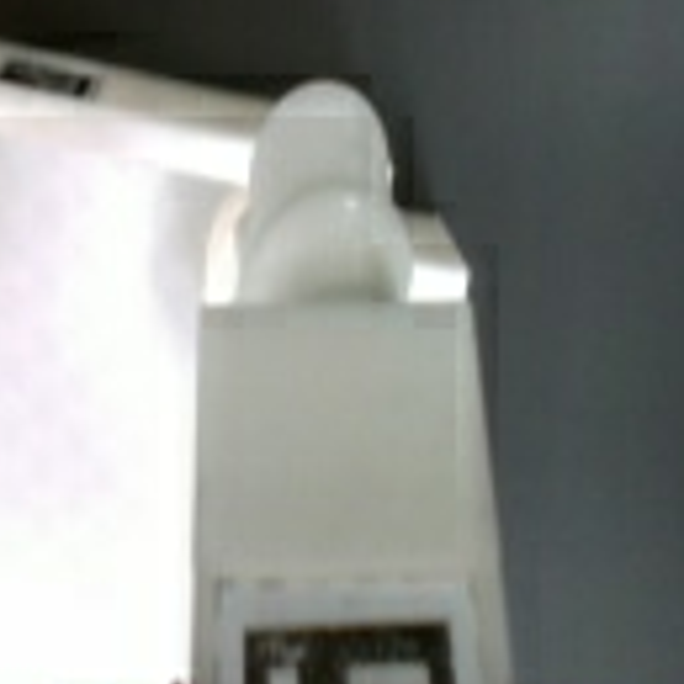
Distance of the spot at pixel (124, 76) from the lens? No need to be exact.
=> It's about 20 centimetres away.
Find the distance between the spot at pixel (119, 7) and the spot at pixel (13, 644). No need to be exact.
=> Around 10 centimetres, point to point.
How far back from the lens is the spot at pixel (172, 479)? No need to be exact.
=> It's 23 centimetres away.
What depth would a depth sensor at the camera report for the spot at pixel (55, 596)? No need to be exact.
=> It's roughly 23 centimetres from the lens.
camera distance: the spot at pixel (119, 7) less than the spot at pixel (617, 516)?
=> Yes
